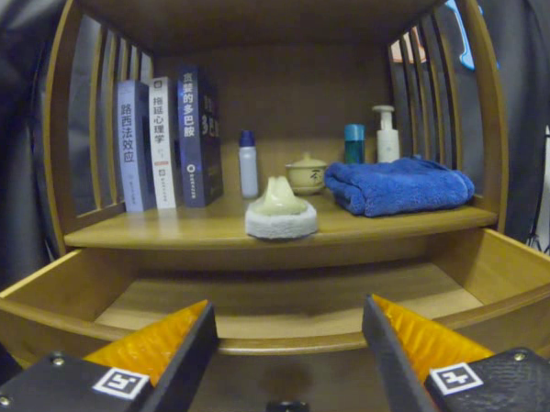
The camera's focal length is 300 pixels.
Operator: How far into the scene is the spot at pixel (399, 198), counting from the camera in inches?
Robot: 12.9
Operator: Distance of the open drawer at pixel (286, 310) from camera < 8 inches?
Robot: No
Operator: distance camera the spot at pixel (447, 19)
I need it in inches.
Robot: 23.5
